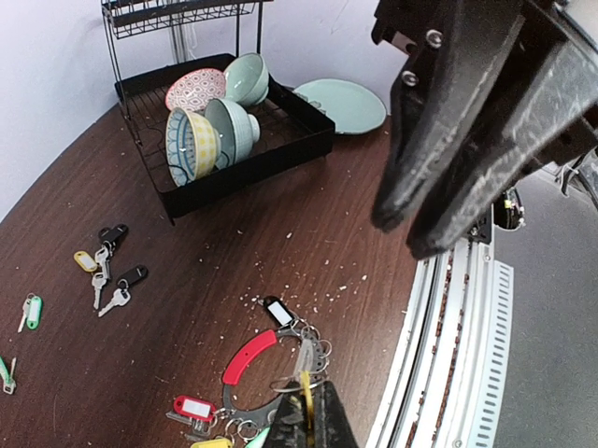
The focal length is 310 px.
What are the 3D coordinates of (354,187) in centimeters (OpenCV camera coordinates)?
(7.4, -7.3, 49.4)

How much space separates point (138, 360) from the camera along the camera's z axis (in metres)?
0.316

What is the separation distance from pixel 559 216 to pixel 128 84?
3.107 ft

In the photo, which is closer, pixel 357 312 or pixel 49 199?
pixel 357 312

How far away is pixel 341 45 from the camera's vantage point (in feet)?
1.944

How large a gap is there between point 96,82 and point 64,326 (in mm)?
509

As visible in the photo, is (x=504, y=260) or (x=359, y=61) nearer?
(x=504, y=260)

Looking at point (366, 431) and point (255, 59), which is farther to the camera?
point (255, 59)

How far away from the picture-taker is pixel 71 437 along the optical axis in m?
0.246

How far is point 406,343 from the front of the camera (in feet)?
1.171

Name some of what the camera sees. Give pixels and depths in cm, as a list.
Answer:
- black dish rack (245, 172): 40.9 cm
- teal plate (341, 103): 62.0 cm

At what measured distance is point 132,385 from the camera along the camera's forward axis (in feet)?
0.976

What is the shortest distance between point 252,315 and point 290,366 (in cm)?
7.6

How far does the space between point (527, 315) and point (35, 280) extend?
0.743 metres

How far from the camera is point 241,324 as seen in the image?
1.169 ft

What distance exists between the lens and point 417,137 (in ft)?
0.211

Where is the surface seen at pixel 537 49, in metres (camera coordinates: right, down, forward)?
(0.070, -0.056, 0.067)

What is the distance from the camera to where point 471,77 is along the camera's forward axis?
2.37 inches
